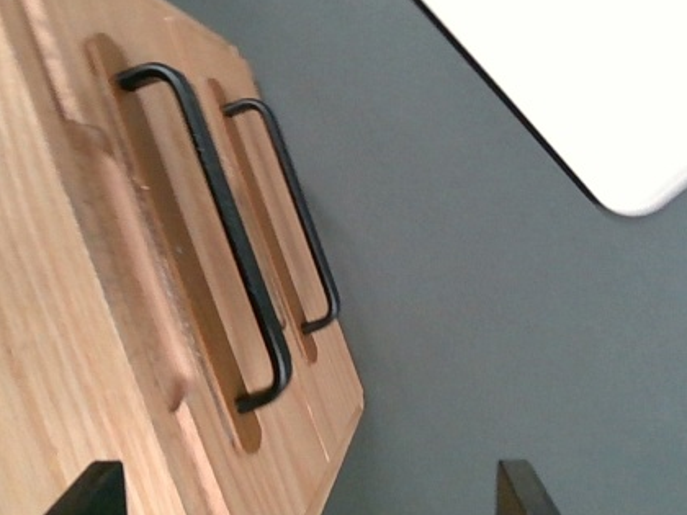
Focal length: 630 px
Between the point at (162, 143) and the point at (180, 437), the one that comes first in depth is the point at (180, 437).
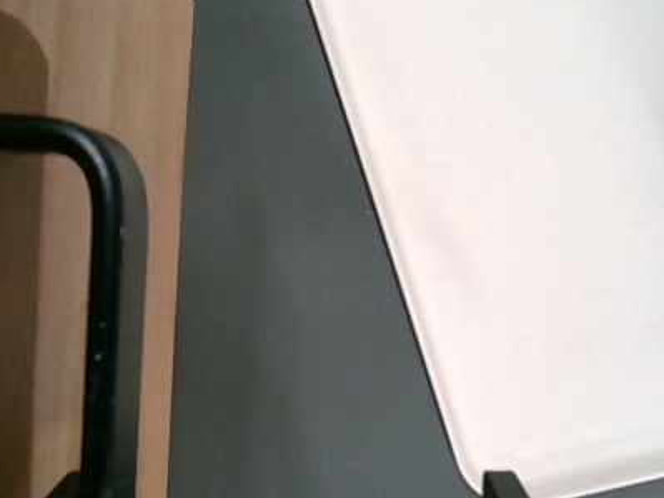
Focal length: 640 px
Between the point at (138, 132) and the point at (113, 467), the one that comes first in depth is the point at (113, 467).
